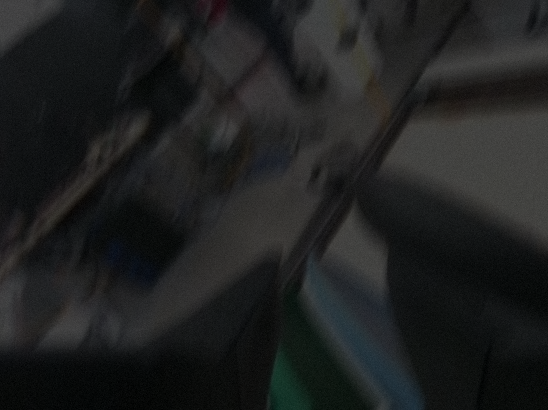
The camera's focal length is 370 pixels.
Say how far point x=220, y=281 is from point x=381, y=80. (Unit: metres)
1.96 meters
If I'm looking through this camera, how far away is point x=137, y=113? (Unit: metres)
3.18 meters
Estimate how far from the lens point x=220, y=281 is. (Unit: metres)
2.28 meters
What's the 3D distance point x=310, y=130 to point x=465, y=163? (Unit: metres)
2.42 meters
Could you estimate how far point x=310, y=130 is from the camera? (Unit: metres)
2.95 meters
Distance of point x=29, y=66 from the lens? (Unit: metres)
2.73 meters
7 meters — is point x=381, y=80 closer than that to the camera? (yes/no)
yes
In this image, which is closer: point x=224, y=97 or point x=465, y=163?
point x=465, y=163
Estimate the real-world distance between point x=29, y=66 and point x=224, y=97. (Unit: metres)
1.40 meters
